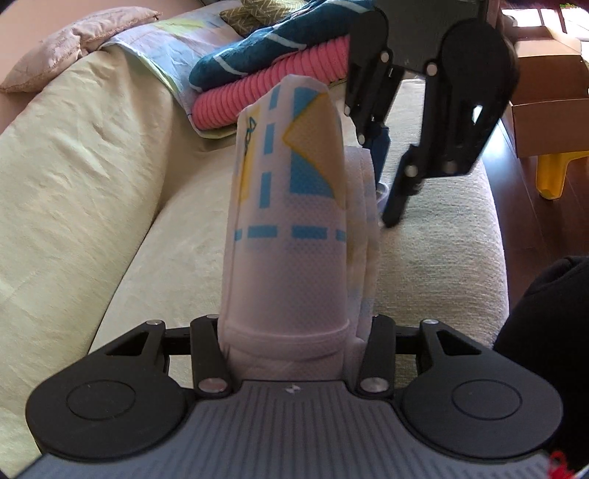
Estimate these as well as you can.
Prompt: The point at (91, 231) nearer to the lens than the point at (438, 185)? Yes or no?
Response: No.

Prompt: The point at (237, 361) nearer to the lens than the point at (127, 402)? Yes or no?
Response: No.

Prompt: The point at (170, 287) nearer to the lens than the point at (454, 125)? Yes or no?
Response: No.

